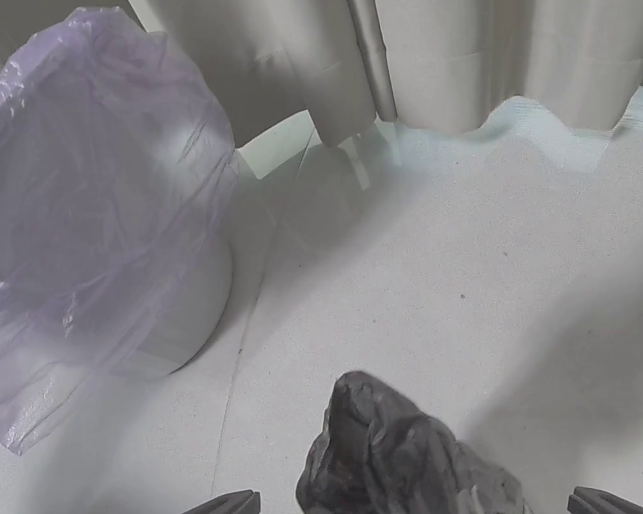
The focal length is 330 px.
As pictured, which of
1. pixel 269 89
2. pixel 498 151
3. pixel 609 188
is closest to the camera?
pixel 609 188

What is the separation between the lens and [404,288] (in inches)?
10.62

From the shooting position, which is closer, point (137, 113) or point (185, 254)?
point (137, 113)

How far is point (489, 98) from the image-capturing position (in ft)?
0.947

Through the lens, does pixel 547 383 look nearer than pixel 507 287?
Yes

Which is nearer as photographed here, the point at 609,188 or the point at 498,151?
the point at 609,188

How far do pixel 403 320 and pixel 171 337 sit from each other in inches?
7.46

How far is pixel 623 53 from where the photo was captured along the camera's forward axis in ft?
0.643

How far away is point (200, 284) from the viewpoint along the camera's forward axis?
280 millimetres

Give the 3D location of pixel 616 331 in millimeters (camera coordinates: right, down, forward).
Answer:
(220, 47, 183)

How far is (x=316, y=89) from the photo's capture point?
0.302m

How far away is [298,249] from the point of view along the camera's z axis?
33.3 centimetres

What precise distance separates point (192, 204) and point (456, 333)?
20.9 cm

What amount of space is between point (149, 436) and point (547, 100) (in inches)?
20.28

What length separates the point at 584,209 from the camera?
0.251m

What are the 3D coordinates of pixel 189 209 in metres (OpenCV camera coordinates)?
(-0.088, -0.033, 0.227)

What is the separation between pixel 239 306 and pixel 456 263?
0.668ft

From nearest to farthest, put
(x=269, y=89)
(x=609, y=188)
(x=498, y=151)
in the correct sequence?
(x=609, y=188), (x=498, y=151), (x=269, y=89)

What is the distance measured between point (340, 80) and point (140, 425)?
0.367 metres

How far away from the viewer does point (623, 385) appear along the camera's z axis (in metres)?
0.161

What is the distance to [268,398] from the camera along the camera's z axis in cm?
26.0

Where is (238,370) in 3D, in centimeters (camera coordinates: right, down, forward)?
(-7.5, 9.6, 28.5)

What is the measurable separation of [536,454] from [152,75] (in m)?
0.331
